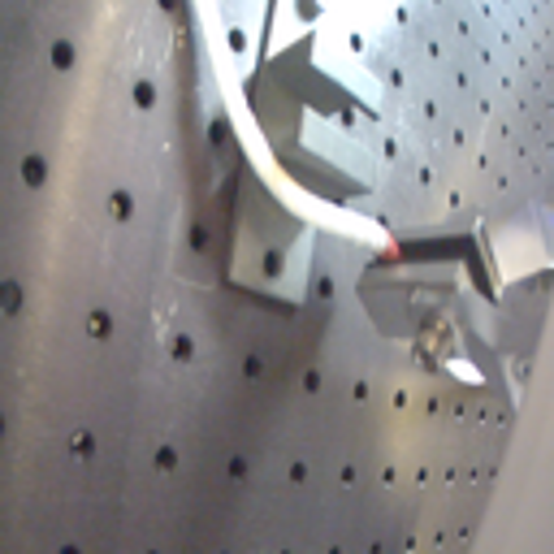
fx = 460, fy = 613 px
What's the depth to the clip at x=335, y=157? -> 4.9 inches.
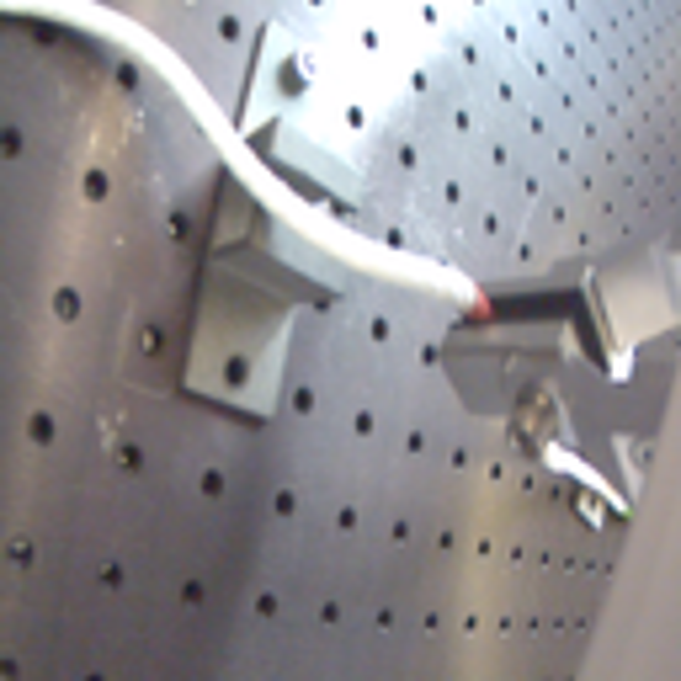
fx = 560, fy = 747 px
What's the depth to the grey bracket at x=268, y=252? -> 5.3 inches.
